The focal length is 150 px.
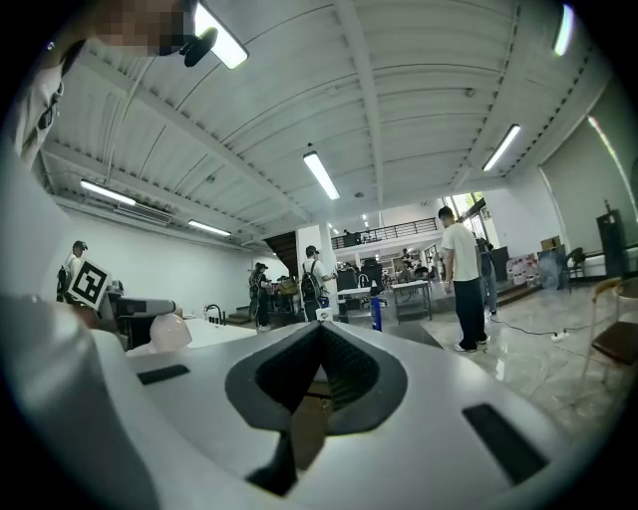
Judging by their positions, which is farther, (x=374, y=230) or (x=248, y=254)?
(x=248, y=254)

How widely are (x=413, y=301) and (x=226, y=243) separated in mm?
6155

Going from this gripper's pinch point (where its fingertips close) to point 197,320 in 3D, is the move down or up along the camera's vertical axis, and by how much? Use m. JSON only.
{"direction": "down", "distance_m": 1.145}

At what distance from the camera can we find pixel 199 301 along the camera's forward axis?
4.046m

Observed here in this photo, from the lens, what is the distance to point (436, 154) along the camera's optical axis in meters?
2.096

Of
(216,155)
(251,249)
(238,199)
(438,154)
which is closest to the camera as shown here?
(216,155)

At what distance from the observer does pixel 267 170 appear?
2.400 meters

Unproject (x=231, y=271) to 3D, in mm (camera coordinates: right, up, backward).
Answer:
(-3432, -810, -5386)

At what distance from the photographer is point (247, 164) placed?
214.5 cm

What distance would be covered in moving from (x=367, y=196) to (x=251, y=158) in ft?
9.048

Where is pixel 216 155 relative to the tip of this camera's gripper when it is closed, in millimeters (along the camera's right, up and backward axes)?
(-1405, 1361, -1527)

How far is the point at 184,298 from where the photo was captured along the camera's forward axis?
360.6cm

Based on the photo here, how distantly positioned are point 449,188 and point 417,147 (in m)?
1.930

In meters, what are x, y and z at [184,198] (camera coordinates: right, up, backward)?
(-3.001, 1.163, -2.599)

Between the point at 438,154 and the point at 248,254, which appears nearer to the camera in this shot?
the point at 438,154

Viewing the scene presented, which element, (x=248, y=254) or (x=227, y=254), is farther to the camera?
(x=248, y=254)

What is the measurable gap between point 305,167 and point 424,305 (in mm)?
3966

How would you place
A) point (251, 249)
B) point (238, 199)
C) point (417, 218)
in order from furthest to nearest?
point (251, 249) → point (417, 218) → point (238, 199)

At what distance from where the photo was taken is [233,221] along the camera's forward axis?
3.940 metres

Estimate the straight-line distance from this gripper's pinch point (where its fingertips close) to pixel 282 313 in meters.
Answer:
4.482

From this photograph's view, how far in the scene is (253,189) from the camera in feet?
9.394

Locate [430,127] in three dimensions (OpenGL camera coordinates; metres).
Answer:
(1.641, 1.841, -1.548)

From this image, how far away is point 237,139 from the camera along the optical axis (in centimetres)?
167.0

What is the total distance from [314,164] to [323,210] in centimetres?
223.9

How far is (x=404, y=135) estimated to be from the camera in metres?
1.789

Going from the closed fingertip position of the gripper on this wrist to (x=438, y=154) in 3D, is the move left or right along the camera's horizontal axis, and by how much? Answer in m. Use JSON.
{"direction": "right", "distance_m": 2.206}

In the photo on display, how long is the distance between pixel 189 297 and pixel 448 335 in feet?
21.162
